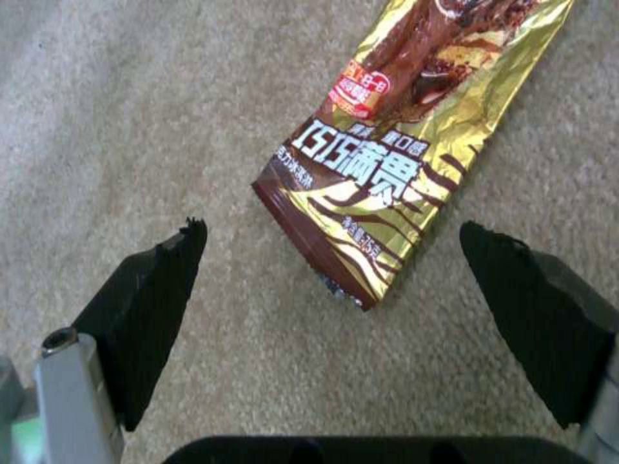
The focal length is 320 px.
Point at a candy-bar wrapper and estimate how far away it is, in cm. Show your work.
Pixel: (400, 141)
Endpoints: (342, 71), (474, 160)
Apparent size = √((474 - 342)² + (160 - 71)²) = 159 px
True size ≈ 7.2 cm
Distance = focal length · true size / apparent size = 320 · 7.2 / 159 = 14.5 cm
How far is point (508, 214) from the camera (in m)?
0.124
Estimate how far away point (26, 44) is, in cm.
29.3
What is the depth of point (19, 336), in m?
0.206
